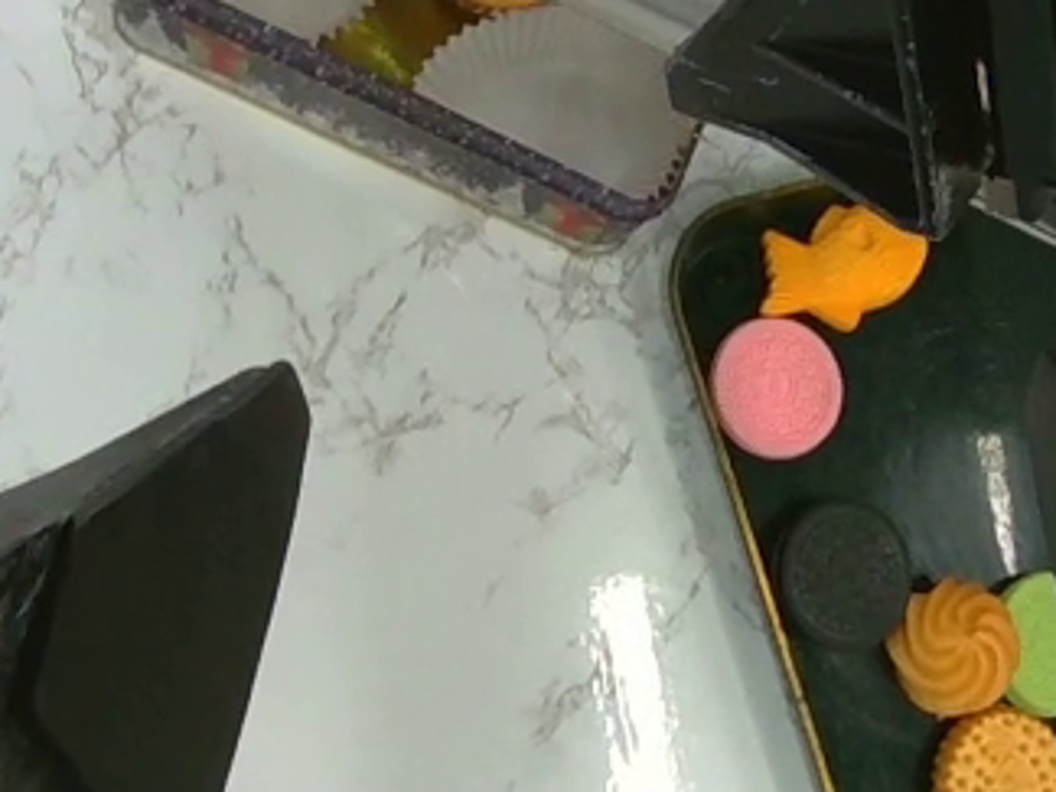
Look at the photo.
**Question:** If the round orange cookie @ (956, 653) were turned to face away from the pink cookie @ (774, 373), which way would it face in the image, right or left?
**Answer:** Right

**Question:** Which way must the camera pan, left or right, for the round orange cookie @ (956, 653) to leave the frame without ever passing the middle?
**Answer:** Left

**Question:** Suppose the wrist-camera picture is spun 180 degrees. Of the pink cookie @ (774, 373) or the round orange cookie @ (956, 653), which ends up closer to the image's bottom?
**Answer:** The pink cookie

**Question:** Rotate this image 180 degrees: would the pink cookie @ (774, 373) then appear higher than the round orange cookie @ (956, 653)?
**Answer:** No

